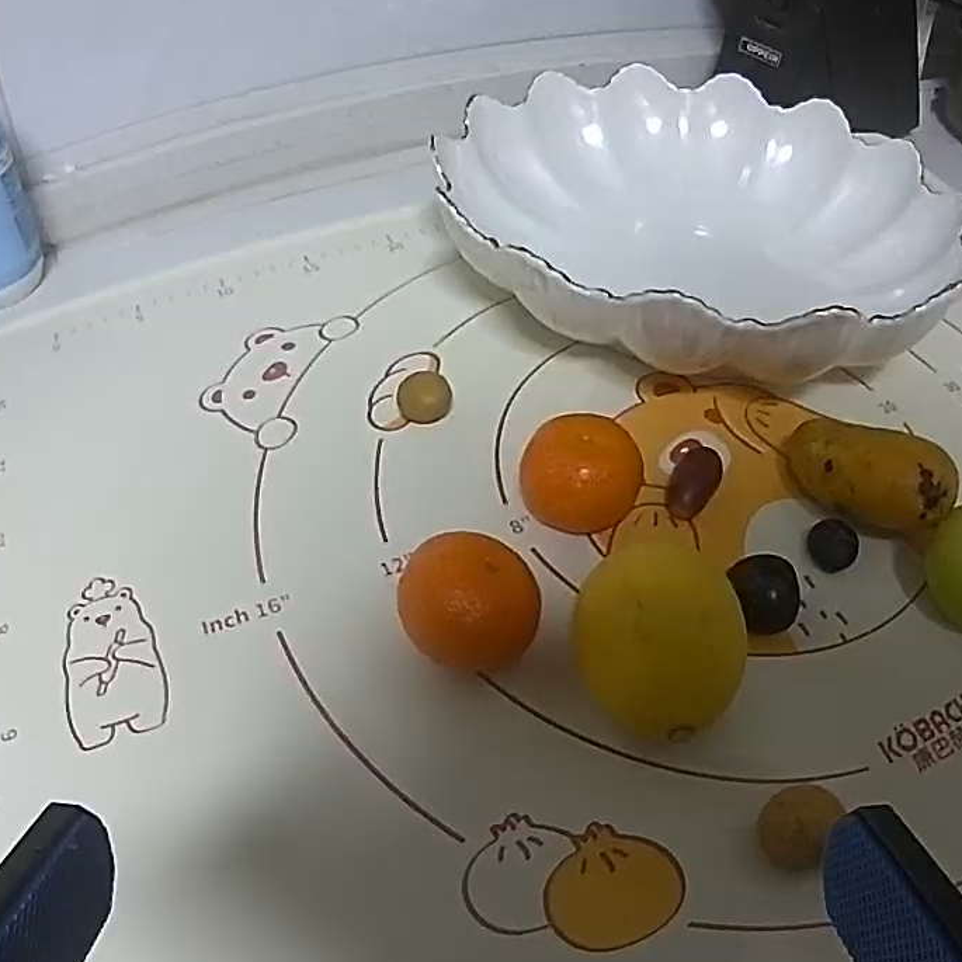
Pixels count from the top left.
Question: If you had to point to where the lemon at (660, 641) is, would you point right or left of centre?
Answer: right

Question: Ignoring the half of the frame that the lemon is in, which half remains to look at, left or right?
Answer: left

